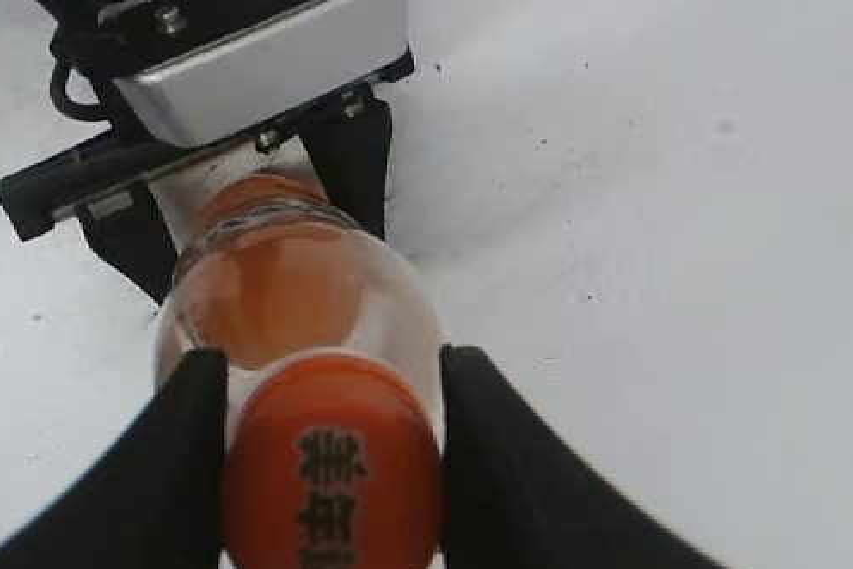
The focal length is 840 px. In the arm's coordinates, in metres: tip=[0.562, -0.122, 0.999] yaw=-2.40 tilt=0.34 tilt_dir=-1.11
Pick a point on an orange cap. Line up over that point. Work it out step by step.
Orange cap: pixel (332, 485)
Going straight down, the gripper lands at: (336, 419)
Offset right in the image ~ -0.003 m
Offset up in the image ~ -0.003 m
Image right, in the arm's axes = (cos(yaw), sin(yaw)) = (cos(-2.40), sin(-2.40)) = (-0.737, -0.675)
Image up, in the arm's axes = (-sin(yaw), cos(yaw)) = (0.675, -0.737)
Move = offset right * image right + offset up * image up = -0.003 * (-0.737, -0.675) + (-0.003) * (0.675, -0.737) = (0.000, 0.004) m
Goal = tip + move = (0.562, -0.122) + (0.000, 0.004) = (0.562, -0.118) m
Distance to move = sqrt(0.000**2 + 0.004**2) = 0.004 m
Lined up already (within 0.02 m)? 0.004 < 0.02, so yes
